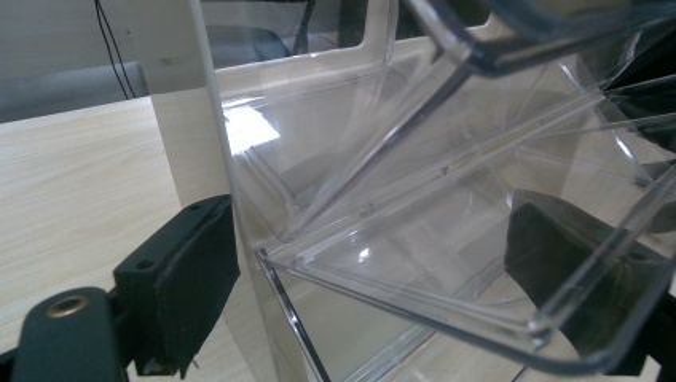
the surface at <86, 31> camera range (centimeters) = 123
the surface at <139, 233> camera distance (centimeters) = 26
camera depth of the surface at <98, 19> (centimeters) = 122
